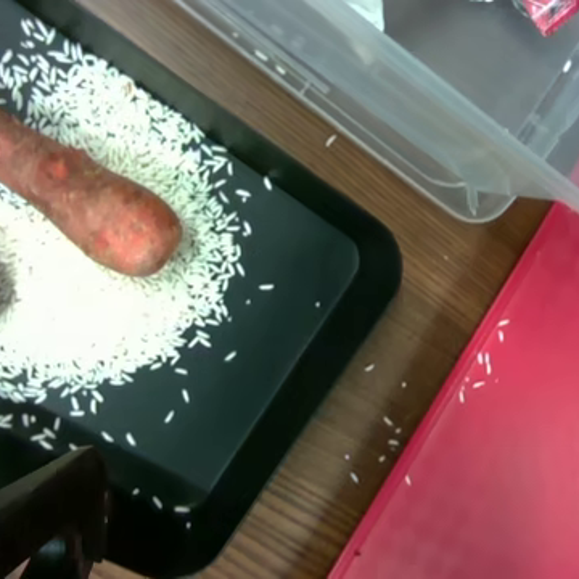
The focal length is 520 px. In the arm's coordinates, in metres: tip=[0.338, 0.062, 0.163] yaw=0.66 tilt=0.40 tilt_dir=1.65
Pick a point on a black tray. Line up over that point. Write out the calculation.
Black tray: at (317, 298)
Spot straight below the gripper: (287, 316)
Offset right in the image: about 0.015 m
Offset up in the image: about 0.009 m
Image right, in the arm's axes = (cos(yaw), sin(yaw)) = (cos(0.66), sin(0.66)) = (0.790, 0.613)
Image up, in the arm's axes = (-sin(yaw), cos(yaw)) = (-0.613, 0.790)
Move = offset right * image right + offset up * image up = 0.015 * (0.790, 0.613) + 0.009 * (-0.613, 0.790) = (0.006, 0.016) m
New position = tip + move = (0.338, 0.062) + (0.006, 0.016) = (0.344, 0.078) m
Length of the move = sqrt(0.006^2 + 0.016^2) = 0.017 m
Lined up before the move (within 0.02 m)? 0.017 < 0.02, so yes
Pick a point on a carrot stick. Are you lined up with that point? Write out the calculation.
Carrot stick: at (28, 153)
Spot straight below the gripper: (287, 316)
Offset right in the image: about -0.102 m
Offset up in the image: about 0.072 m
Image right, in the arm's axes = (cos(yaw), sin(yaw)) = (cos(0.66), sin(0.66)) = (0.790, 0.613)
Image up, in the arm's axes = (-sin(yaw), cos(yaw)) = (-0.613, 0.790)
Move = offset right * image right + offset up * image up = -0.102 * (0.790, 0.613) + 0.072 * (-0.613, 0.790) = (-0.125, -0.006) m
New position = tip + move = (0.338, 0.062) + (-0.125, -0.006) = (0.213, 0.056) m
Length of the move = sqrt((-0.125)^2 + (-0.006)^2) = 0.125 m
Lined up (within 0.02 m)? 0.125 >= 0.02, so no
